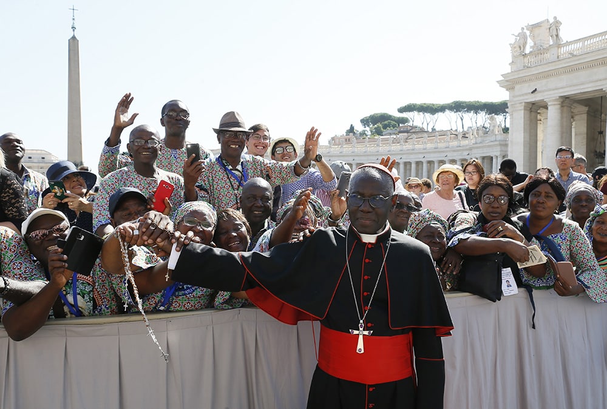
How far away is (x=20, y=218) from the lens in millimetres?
3611

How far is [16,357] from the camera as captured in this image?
2.60 meters

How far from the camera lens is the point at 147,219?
2133 mm

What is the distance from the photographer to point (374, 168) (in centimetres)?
235

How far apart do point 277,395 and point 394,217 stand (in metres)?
1.59

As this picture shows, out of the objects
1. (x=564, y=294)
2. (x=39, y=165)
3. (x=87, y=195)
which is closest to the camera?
(x=564, y=294)

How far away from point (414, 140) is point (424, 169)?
3.76 m

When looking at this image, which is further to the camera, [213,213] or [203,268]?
[213,213]

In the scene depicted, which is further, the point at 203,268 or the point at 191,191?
the point at 191,191

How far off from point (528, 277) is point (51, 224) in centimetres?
332

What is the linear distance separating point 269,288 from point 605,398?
125 inches

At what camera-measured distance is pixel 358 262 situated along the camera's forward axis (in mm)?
2434

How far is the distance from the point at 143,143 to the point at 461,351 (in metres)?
2.85

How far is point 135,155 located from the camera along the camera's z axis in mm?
3807

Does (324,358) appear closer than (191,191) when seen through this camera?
Yes

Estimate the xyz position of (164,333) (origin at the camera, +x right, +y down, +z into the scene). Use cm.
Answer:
(-80, 74, 274)

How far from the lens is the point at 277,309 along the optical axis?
2.51 metres

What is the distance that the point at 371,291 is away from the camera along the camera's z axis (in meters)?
2.42

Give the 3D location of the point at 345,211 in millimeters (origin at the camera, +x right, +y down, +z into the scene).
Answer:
(375, 63, 4285)

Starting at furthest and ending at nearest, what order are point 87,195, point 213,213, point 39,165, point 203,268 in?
point 39,165 → point 87,195 → point 213,213 → point 203,268

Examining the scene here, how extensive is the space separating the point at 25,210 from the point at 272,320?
217 centimetres

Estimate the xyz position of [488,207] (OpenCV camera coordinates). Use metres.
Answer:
(1.38, 0.02, 3.55)

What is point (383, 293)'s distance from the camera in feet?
7.94
